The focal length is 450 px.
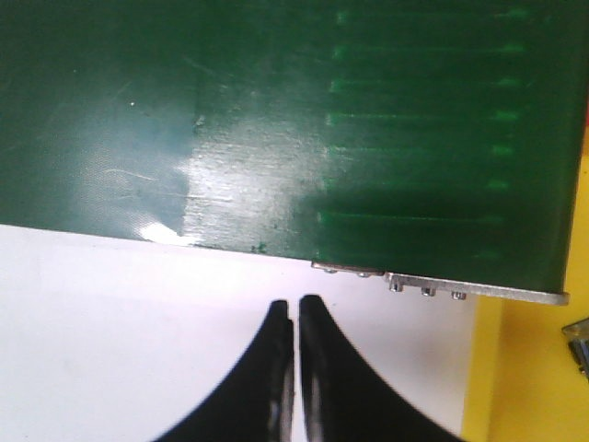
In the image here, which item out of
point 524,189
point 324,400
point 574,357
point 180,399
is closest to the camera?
point 324,400

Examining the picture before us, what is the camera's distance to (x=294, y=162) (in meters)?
0.205

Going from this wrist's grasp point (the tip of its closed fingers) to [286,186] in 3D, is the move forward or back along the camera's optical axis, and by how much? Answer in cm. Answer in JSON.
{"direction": "forward", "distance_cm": 8.9}

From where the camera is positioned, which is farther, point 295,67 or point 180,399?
point 180,399

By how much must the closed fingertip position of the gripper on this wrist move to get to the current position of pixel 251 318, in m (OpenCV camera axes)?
(-0.027, 0.034, 0.162)

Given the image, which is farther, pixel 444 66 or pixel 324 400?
pixel 444 66

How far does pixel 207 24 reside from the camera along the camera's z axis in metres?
0.206

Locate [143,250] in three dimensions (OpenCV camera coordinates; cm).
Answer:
(-9.3, 2.5, 28.5)

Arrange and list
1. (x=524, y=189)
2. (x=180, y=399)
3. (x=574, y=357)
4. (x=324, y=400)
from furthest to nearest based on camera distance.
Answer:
(x=180, y=399)
(x=574, y=357)
(x=524, y=189)
(x=324, y=400)

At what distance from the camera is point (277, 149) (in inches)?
8.08

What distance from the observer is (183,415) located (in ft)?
0.930

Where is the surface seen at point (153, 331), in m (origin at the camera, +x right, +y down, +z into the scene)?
(-0.086, 0.075, 0.284)

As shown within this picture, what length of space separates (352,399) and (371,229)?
13.7cm

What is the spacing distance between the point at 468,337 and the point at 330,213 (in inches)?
5.11

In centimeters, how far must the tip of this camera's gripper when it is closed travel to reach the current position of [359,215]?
9.5

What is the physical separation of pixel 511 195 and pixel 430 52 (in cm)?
7.1

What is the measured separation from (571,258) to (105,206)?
25.2cm

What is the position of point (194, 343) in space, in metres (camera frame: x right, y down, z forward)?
(-0.060, 0.082, 0.282)

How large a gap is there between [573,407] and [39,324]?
12.83 inches

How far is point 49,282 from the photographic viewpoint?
0.951 ft

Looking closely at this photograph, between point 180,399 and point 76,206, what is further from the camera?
point 180,399

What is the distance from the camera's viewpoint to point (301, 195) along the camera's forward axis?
0.205m

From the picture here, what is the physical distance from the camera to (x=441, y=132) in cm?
19.9

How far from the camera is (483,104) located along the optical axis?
19.7 cm

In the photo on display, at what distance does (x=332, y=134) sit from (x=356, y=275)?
10.3 cm

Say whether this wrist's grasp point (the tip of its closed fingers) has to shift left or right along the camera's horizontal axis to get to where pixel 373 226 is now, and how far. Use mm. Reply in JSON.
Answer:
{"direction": "right", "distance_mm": 34}

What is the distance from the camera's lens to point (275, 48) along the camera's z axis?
0.669ft
